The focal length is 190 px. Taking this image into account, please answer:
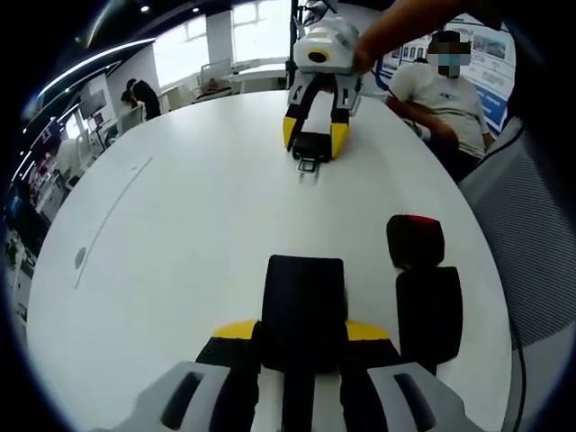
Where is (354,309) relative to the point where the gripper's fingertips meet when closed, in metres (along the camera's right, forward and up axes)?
(0.038, 0.011, 0.002)

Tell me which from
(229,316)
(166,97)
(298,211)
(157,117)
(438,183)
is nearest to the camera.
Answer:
(229,316)

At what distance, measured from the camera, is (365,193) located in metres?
0.202

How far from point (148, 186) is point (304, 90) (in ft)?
0.910

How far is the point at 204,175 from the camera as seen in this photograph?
0.751 feet

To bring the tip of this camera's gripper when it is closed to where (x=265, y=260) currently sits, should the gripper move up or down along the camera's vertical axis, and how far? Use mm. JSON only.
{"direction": "up", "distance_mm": 35}

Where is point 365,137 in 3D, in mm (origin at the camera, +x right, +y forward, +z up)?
(125, 296, 170)

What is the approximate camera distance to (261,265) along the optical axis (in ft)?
0.492

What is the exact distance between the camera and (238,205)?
192 millimetres

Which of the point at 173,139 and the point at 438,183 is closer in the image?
the point at 438,183

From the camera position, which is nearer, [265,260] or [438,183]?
[265,260]

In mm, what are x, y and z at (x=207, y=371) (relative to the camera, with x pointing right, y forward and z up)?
(-35, 53, -55)

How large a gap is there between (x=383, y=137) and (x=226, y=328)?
0.378 metres

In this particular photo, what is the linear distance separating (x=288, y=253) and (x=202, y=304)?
0.082 m

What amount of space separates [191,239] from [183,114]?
60.0cm

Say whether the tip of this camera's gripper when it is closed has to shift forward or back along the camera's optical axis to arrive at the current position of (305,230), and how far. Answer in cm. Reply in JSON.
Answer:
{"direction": "forward", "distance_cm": 5.5}

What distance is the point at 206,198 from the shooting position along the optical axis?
200 mm

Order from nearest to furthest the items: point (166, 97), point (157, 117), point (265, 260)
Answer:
point (265, 260) < point (157, 117) < point (166, 97)

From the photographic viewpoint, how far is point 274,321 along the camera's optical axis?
0.094 meters

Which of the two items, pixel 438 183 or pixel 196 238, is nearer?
pixel 196 238

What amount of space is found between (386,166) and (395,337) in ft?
0.719

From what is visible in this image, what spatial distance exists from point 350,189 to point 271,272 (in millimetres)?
141

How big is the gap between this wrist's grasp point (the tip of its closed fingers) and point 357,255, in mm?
73

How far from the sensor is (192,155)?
0.887 feet

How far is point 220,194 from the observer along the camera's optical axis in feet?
0.666

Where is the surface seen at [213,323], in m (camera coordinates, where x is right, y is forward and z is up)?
(-0.061, 0.119, -0.068)

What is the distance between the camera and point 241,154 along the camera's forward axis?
0.258 m
